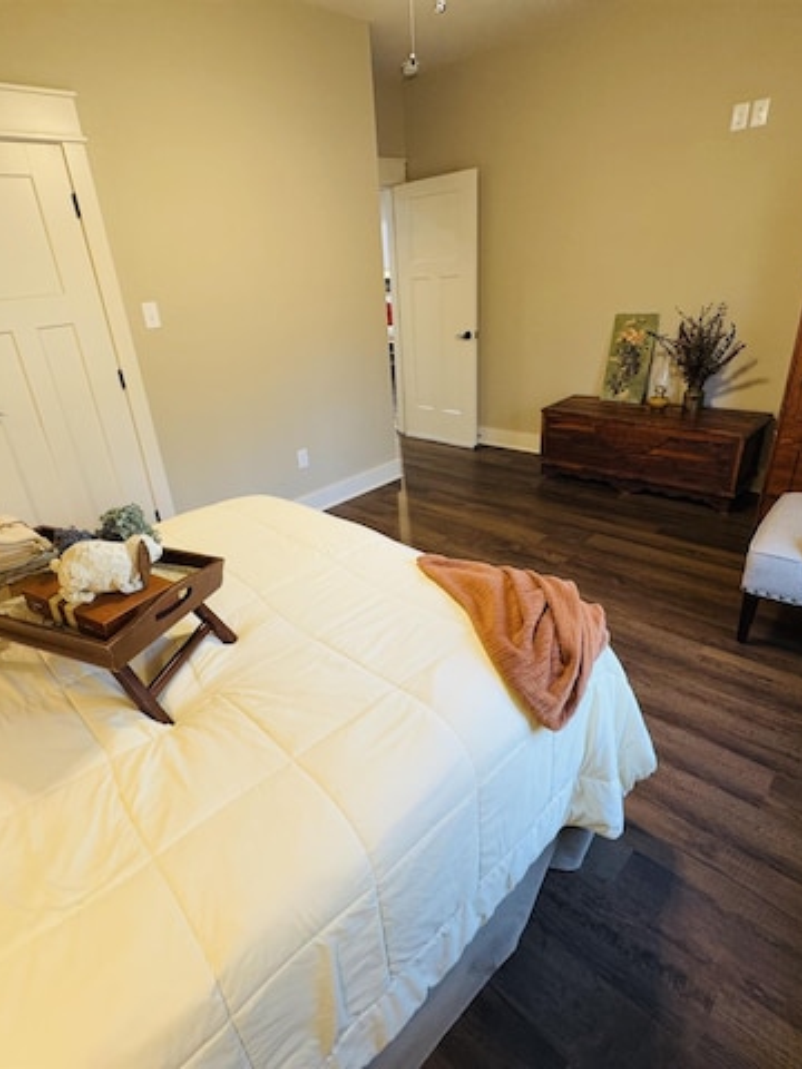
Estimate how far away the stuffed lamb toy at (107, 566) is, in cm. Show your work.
Endpoints: (54, 572), (163, 548)
Real span ≈ 21.3 cm
Apparent span = √((163 - 54)² + (572 - 548)²) = 112 px
Focal length ≈ 540 px
Distance from the camera = focal length · real span / apparent span = 540 · 21.3 / 112 = 102.7 cm
